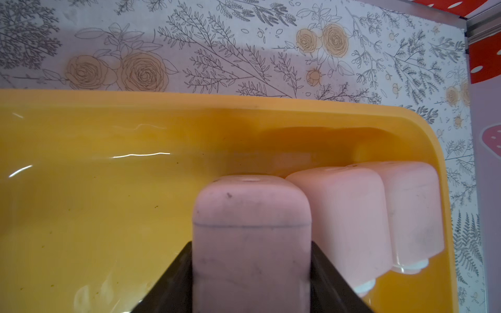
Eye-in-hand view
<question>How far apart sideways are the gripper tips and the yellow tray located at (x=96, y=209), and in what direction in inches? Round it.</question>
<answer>5 inches to the left</answer>
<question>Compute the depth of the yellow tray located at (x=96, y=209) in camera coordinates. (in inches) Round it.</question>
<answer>5 inches</answer>
